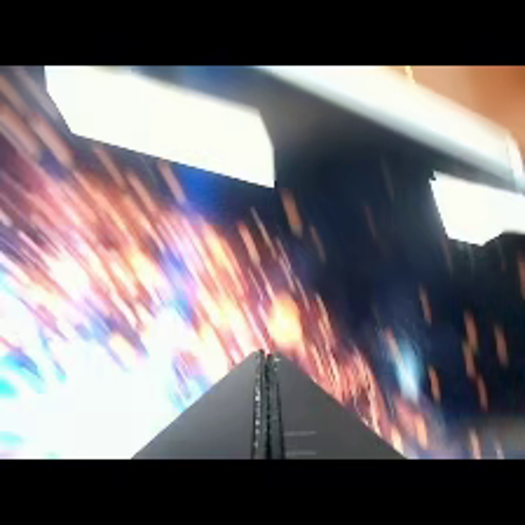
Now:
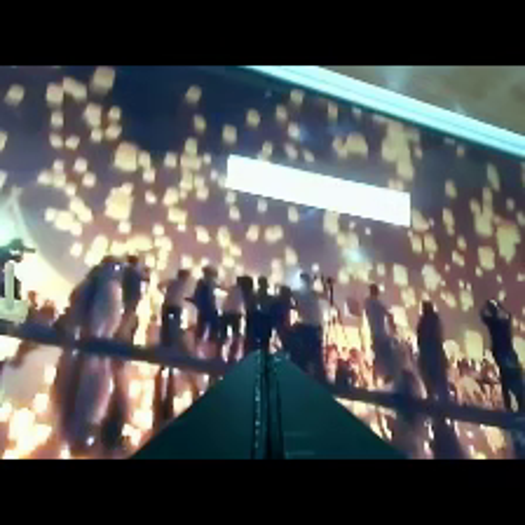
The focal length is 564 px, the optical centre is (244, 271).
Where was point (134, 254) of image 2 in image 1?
out of view
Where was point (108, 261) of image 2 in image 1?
out of view
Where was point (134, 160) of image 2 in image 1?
out of view
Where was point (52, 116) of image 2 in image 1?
out of view
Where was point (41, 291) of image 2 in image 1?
out of view
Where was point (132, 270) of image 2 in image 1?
out of view
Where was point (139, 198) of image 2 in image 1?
out of view
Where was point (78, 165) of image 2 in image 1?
out of view
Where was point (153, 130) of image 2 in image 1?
out of view
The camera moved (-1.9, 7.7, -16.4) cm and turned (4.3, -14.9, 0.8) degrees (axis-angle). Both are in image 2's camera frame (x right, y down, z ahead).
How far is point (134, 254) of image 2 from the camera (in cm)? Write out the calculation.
Same point in image 1: out of view, so can't triangulate
Estimated depth ≈ 67.5 cm
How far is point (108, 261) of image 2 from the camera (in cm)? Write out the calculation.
Same point in image 1: out of view, so can't triangulate
Estimated depth ≈ 65.8 cm
